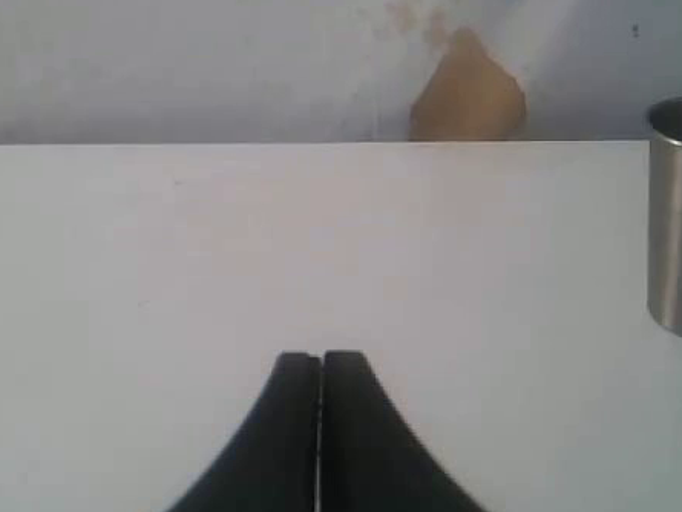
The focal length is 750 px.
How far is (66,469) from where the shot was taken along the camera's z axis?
1.212 ft

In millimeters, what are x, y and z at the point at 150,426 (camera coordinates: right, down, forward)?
(-98, 87, 393)

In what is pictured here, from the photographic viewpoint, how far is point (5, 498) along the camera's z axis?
0.354 m

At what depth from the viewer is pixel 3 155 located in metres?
0.729

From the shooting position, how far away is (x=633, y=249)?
0.538 meters

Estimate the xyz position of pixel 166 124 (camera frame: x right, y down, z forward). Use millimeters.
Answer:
(-180, -135, 762)

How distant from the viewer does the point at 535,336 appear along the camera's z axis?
454 mm

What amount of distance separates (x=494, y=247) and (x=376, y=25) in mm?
272

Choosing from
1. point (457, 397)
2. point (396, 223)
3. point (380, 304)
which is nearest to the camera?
point (457, 397)

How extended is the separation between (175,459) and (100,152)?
436mm

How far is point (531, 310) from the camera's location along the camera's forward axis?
47.7 cm

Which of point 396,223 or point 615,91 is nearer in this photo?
point 396,223

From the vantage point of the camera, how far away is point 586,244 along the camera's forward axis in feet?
1.791

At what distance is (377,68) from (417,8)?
0.067 m

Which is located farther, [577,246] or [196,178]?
[196,178]

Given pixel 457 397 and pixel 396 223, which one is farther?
pixel 396 223

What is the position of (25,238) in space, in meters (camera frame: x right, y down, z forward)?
(-0.243, -0.014, 0.575)

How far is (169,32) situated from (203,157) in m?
0.127

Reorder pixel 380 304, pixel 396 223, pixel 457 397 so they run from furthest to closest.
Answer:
pixel 396 223 → pixel 380 304 → pixel 457 397

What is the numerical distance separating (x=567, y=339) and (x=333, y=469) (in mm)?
382

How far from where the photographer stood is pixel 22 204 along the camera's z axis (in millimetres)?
627

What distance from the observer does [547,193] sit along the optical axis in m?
0.618

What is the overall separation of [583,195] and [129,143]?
450mm
